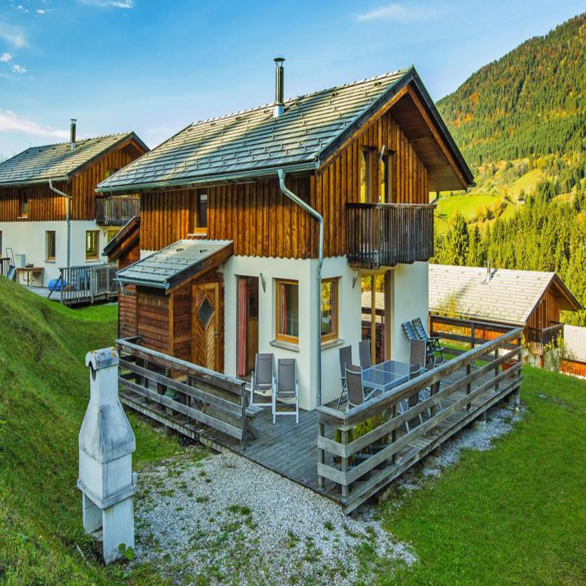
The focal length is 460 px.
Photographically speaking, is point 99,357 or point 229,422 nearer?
point 99,357

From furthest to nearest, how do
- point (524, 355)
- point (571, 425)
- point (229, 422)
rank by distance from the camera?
point (524, 355)
point (571, 425)
point (229, 422)

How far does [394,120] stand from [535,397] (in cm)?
750

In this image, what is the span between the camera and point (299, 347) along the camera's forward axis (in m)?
8.93

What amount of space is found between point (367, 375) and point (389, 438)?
2.39 metres

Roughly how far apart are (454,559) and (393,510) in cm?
101

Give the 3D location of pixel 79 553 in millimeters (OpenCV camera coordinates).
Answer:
(-1979, 2411, 4275)

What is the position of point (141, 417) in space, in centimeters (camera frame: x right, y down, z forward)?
(-292, 239, 888)

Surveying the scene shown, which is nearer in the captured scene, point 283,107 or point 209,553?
point 209,553

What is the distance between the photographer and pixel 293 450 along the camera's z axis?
23.3ft

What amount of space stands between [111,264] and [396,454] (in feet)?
58.2

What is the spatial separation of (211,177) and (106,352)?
6.05 metres

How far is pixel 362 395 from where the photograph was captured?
7440 millimetres

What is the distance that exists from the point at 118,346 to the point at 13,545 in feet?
22.5

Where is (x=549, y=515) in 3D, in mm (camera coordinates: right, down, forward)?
(3429, 2969, 6192)

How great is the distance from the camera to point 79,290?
61.4 feet

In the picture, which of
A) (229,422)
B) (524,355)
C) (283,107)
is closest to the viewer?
(229,422)

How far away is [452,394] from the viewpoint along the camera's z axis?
31.3 ft

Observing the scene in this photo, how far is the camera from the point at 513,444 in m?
8.31

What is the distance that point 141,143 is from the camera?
25911 millimetres

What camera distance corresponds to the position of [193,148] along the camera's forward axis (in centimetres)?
1213

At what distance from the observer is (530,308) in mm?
25528

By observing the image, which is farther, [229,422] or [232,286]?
[232,286]
